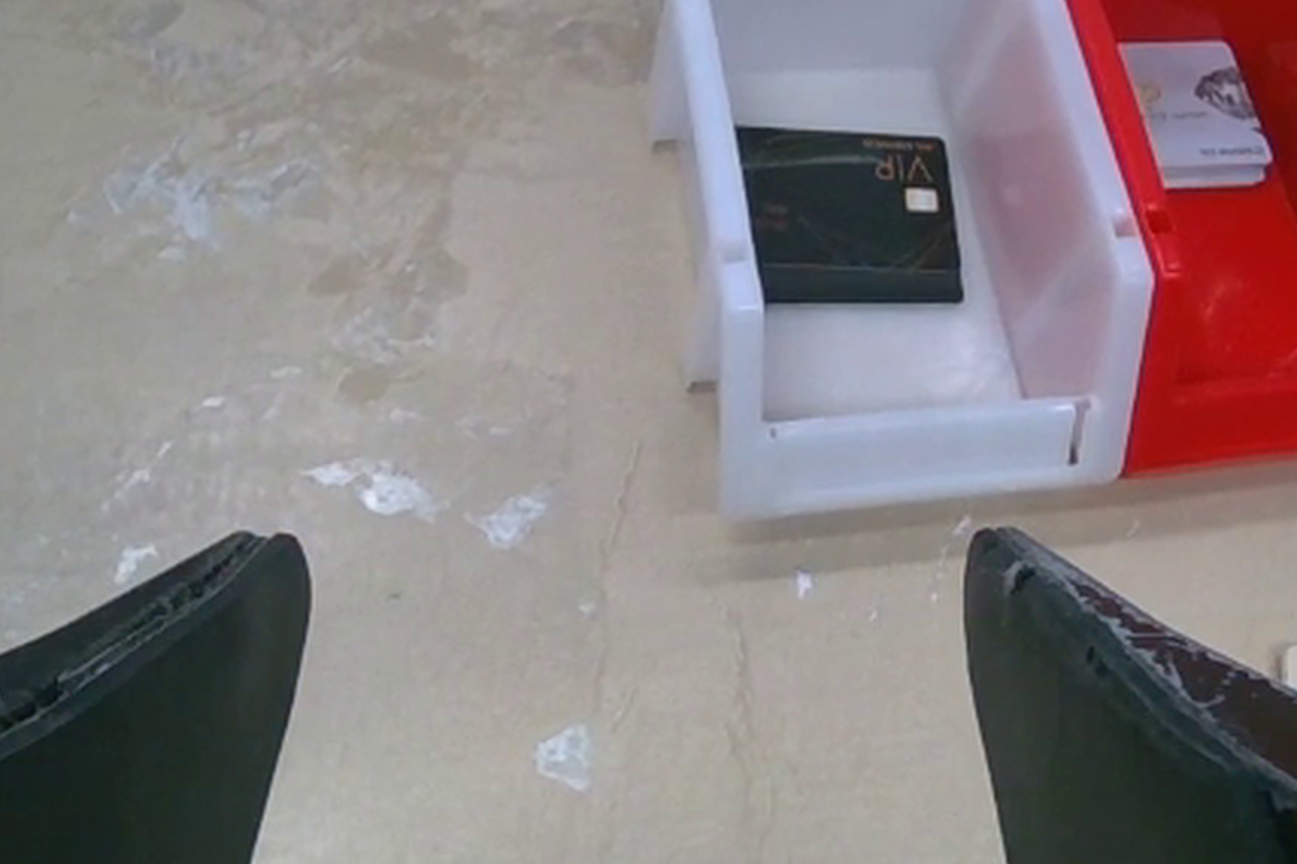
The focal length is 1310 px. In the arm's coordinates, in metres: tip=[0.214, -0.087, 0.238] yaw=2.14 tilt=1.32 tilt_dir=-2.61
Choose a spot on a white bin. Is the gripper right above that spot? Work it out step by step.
White bin: pixel (862, 10)
Spot straight below the gripper: (560, 826)
Error right in the picture ~ 0.085 m
Error up in the picture ~ 0.250 m
Picture right, in the arm's axes = (cos(yaw), sin(yaw)) = (cos(2.14), sin(2.14)) = (-0.539, 0.842)
Picture up, in the arm's axes = (-sin(yaw), cos(yaw)) = (-0.842, -0.539)
Move = error right * picture right + error up * picture up = 0.085 * (-0.539, 0.842) + 0.250 * (-0.842, -0.539) = (-0.256, -0.063) m
Target = tip + move = (0.214, -0.087) + (-0.256, -0.063) = (-0.042, -0.150) m
Length of the move = sqrt((-0.256)**2 + (-0.063)**2) = 0.264 m
Lined up (within 0.02 m)? 0.264 >= 0.02, so no
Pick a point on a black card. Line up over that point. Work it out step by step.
Black card: pixel (853, 192)
Spot straight below the gripper: (560, 826)
Error right in the picture ~ 0.088 m
Error up in the picture ~ 0.202 m
Picture right, in the arm's axes = (cos(yaw), sin(yaw)) = (cos(2.14), sin(2.14)) = (-0.539, 0.842)
Picture up, in the arm's axes = (-sin(yaw), cos(yaw)) = (-0.842, -0.539)
Move = error right * picture right + error up * picture up = 0.088 * (-0.539, 0.842) + 0.202 * (-0.842, -0.539) = (-0.218, -0.035) m
Target = tip + move = (0.214, -0.087) + (-0.218, -0.035) = (-0.004, -0.122) m
Length of the move = sqrt((-0.218)**2 + (-0.035)**2) = 0.221 m
Lined up to begin with (within 0.02 m)? 0.221 >= 0.02, so no
